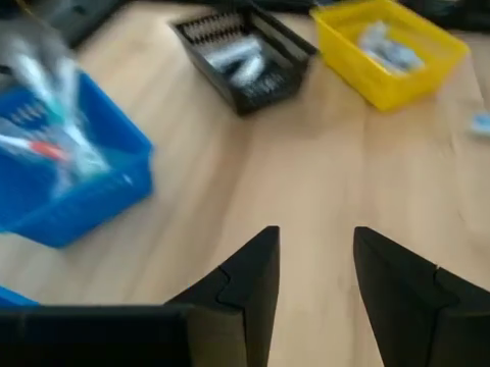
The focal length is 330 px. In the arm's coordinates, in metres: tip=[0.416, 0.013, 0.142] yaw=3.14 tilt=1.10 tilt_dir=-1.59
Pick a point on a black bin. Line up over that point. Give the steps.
Black bin: pixel (223, 25)
Spot straight below the gripper: (300, 365)
Error right in the image ≈ -0.094 m
Error up in the image ≈ 0.382 m
Image right, in the arm's axes = (cos(yaw), sin(yaw)) = (cos(3.14), sin(3.14)) = (-1.000, 0.002)
Image up, in the arm's axes = (-sin(yaw), cos(yaw)) = (-0.002, -1.000)
Move = error right × image right + error up × image up = -0.094 × (-1.000, 0.002) + 0.382 × (-0.002, -1.000) = (0.093, -0.382) m
Target = tip + move = (0.416, 0.013) + (0.093, -0.382) = (0.509, -0.369) m
Distance to move = √(0.093² + (-0.382)²) = 0.393 m
Lined up already (within 0.02 m)? 0.393 ≥ 0.02, so no
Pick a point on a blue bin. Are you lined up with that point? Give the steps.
Blue bin: pixel (12, 181)
Spot straight below the gripper: (300, 365)
Error right in the image ≈ -0.240 m
Error up in the image ≈ 0.130 m
Image right, in the arm's axes = (cos(yaw), sin(yaw)) = (cos(3.14), sin(3.14)) = (-1.000, 0.002)
Image up, in the arm's axes = (-sin(yaw), cos(yaw)) = (-0.002, -1.000)
Move = error right × image right + error up × image up = -0.240 × (-1.000, 0.002) + 0.130 × (-0.002, -1.000) = (0.240, -0.130) m
Target = tip + move = (0.416, 0.013) + (0.240, -0.130) = (0.656, -0.117) m
Distance to move = √(0.240² + (-0.130)²) = 0.273 m
Lined up (within 0.02 m)? 0.273 ≥ 0.02, so no
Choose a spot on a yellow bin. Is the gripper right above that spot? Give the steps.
Yellow bin: pixel (343, 19)
Spot straight below the gripper: (300, 365)
Error right in the image ≈ 0.060 m
Error up in the image ≈ 0.380 m
Image right, in the arm's axes = (cos(yaw), sin(yaw)) = (cos(3.14), sin(3.14)) = (-1.000, 0.002)
Image up, in the arm's axes = (-sin(yaw), cos(yaw)) = (-0.002, -1.000)
Move = error right × image right + error up × image up = 0.060 × (-1.000, 0.002) + 0.380 × (-0.002, -1.000) = (-0.061, -0.380) m
Target = tip + move = (0.416, 0.013) + (-0.061, -0.380) = (0.355, -0.367) m
Distance to move = √((-0.061)² + (-0.380)²) = 0.385 m
Lined up (within 0.02 m)? 0.385 ≥ 0.02, so no
